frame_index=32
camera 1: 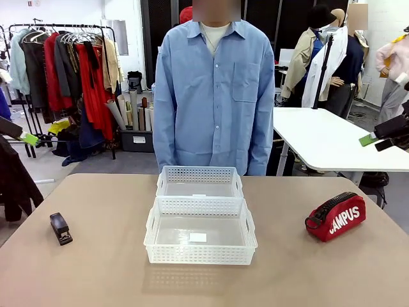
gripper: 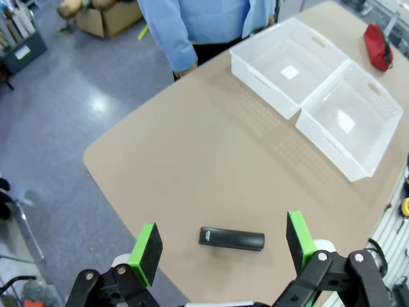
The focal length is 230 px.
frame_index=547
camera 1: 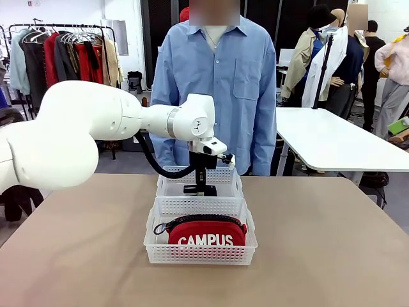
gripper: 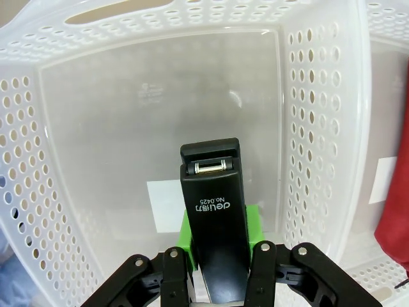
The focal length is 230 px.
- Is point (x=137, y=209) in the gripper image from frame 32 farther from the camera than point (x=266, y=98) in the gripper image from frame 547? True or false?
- True
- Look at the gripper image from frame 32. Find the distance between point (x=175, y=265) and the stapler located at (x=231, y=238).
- Approximately 4.8 inches
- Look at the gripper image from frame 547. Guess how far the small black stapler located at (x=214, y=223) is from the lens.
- Approximately 4.3 inches
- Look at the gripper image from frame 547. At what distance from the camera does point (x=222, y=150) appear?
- Approximately 4.5 inches
